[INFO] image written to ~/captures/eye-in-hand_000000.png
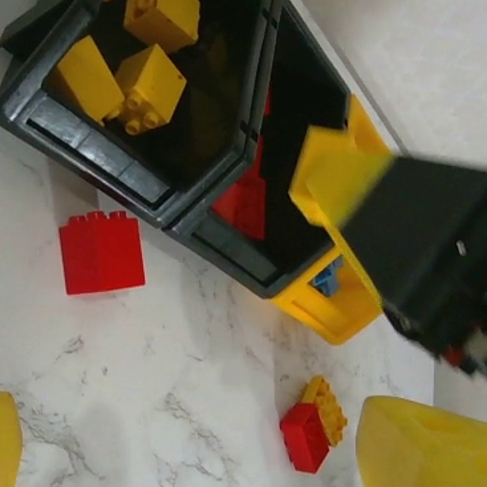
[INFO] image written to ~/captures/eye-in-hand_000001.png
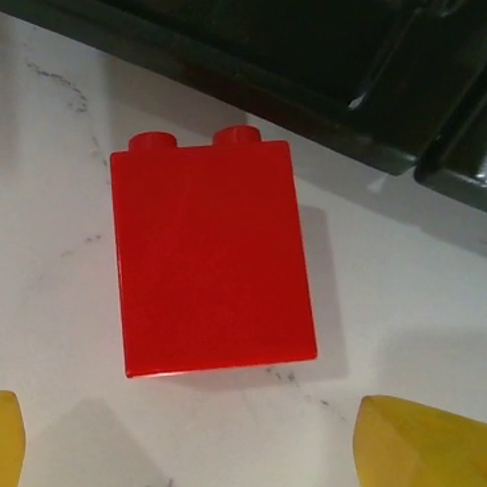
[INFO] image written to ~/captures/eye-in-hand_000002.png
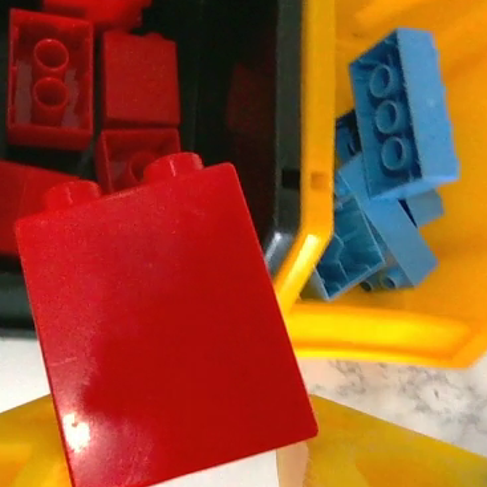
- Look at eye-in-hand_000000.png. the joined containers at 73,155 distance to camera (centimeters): 26
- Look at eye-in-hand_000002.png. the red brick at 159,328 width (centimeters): 3
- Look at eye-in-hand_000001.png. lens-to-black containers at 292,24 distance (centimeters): 9
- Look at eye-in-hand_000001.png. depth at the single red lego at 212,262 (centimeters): 9
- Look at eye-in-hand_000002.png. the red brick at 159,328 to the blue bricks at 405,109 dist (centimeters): 18
